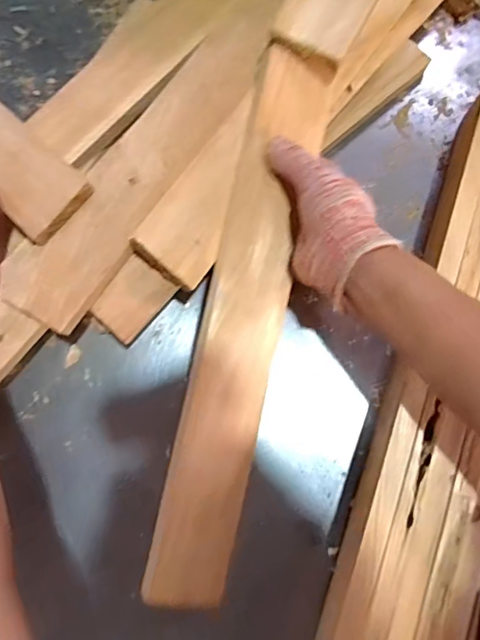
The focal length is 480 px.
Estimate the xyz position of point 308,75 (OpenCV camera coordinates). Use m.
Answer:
(0.062, -0.220, 0.432)

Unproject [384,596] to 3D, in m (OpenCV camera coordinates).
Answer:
(0.114, 0.217, 0.378)

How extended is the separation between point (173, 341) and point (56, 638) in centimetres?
29.1

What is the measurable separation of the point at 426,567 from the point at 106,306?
0.340 metres

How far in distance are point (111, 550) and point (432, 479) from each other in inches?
11.70

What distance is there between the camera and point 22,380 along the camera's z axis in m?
0.473

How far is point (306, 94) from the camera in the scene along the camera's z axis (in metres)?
0.432

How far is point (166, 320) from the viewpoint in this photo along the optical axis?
485mm

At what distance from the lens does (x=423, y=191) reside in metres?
0.512

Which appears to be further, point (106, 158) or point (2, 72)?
point (2, 72)

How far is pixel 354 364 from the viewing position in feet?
1.568

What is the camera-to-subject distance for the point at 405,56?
20.79 inches

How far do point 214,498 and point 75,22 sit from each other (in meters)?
0.548

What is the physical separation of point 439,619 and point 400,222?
361mm

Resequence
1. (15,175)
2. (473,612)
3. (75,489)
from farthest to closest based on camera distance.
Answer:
(75,489) → (15,175) → (473,612)

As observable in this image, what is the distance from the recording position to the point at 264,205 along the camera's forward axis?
1.365 ft

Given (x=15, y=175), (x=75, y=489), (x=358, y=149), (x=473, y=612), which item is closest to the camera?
(x=473, y=612)

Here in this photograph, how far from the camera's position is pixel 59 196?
16.28 inches

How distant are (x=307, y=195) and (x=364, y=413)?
0.721 feet

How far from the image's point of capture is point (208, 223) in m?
0.416

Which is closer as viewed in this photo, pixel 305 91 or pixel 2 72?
pixel 305 91

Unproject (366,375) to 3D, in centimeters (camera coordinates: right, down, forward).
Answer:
(12.5, 5.5, 47.4)

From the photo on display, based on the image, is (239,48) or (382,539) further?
(239,48)
